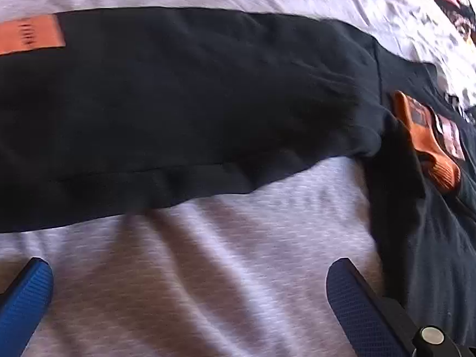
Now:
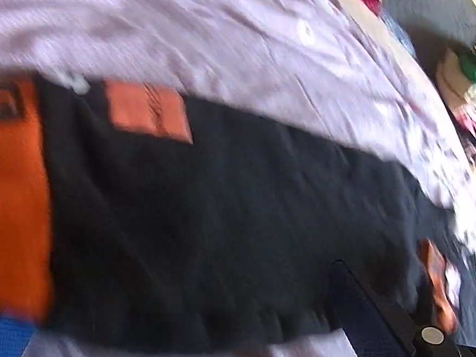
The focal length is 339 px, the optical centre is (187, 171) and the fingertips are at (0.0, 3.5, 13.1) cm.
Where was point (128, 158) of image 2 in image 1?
[0, 76]
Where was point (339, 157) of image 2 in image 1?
[250, 24]
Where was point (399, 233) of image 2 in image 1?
[348, 83]
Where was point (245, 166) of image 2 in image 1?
[123, 51]
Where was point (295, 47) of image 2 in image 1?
out of view
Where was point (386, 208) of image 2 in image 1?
[330, 65]
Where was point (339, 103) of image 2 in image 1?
out of view
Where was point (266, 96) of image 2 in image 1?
out of view
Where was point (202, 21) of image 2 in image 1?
out of view
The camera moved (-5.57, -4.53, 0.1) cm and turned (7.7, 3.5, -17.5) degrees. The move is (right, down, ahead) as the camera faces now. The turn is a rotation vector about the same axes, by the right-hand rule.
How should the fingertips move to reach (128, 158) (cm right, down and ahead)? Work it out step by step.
Same point in image 1: (0, 76)
Lens distortion: too large to triangulate
Depth by eye: about 13.2 cm
Right of the camera = (x - centre x) * depth / focal length = (128 - 187) * 13.2 / 339 = -2.3 cm
Down from the camera = (y - centre y) * depth / focal length = (158 - 171) * 13.2 / 339 = -0.5 cm
From the fingertips = (right, down, depth) - fingertips = (-2.3, -0.5, 13.2) - (0.0, 3.5, 13.1) = (-2.3, -4.0, 0.1) cm
Would closing now pinch that exact spot? no
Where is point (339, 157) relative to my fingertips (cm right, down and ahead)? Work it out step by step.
Same point in image 1: (250, 24)
Lens distortion: significant, but it mostly cancels in the depth
Corrected for the turn = (250, 24) rotated by (-7.7, -3.5, 17.5) degrees = (259, 97)
Shift in x = 259 - 339 = -80 px
Pixels from centre = 259 - 187 = 72 px
Depth = (focal length * move right - pixels from centre * move ahead) / shift = (339 * (-5.57) - 72 * 0.1) / (-80) = (-1888.23 - 7.2) / (-80) = -1895.43 / (-80) = 23.7 cm
Right of the camera: about 11.5 cm
Down from the camera: about -1.0 cm
From the fingertips = (right, down, depth) - fingertips = (11.5, -1.0, 23.7) - (0.0, 3.5, 13.1) = (11.5, -4.5, 10.6) cm
Would closing now pinch that exact spot? no
